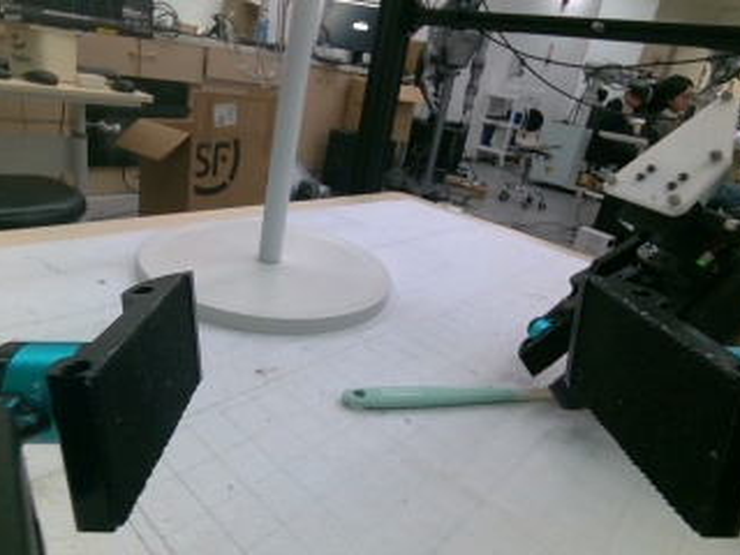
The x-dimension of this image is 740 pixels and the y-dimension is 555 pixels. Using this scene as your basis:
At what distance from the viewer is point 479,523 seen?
0.220 metres

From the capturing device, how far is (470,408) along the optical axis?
0.981 feet

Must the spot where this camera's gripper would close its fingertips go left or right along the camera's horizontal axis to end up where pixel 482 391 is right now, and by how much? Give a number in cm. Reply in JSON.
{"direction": "right", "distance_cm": 6.5}

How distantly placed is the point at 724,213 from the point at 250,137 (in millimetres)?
1822

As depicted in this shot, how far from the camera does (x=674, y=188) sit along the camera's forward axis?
0.262 metres

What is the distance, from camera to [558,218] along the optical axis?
371.5cm

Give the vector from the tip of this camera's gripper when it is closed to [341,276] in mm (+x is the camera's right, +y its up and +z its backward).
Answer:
(-26, 8, -304)

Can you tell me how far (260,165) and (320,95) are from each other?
1.510 meters

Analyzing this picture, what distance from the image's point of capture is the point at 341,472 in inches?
9.09

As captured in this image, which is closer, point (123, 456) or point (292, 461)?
point (123, 456)

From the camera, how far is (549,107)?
472.0 centimetres

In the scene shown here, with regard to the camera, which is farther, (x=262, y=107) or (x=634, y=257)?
(x=262, y=107)

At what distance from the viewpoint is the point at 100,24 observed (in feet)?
5.482

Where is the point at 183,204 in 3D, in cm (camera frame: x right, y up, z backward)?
(-66.4, 25.9, -174.5)

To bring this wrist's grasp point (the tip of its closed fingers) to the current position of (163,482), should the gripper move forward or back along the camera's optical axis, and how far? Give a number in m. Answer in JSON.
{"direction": "forward", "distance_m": 0.091}

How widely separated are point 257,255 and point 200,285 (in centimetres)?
8.2

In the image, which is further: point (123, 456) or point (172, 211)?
point (172, 211)

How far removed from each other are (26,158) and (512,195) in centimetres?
342.7

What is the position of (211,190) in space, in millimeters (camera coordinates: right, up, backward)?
(-583, 318, -1807)

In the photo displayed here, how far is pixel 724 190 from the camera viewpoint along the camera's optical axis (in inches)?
10.40

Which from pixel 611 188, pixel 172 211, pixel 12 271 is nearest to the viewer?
pixel 611 188

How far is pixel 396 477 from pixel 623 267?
0.638 feet

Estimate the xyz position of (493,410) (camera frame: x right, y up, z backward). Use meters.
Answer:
(0.072, -0.078, -0.301)

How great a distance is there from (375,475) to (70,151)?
78.59 inches

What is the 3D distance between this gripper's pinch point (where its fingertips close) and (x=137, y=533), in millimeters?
142

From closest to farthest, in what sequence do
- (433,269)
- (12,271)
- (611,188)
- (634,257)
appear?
(611,188) < (634,257) < (12,271) < (433,269)

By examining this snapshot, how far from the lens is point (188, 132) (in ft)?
5.425
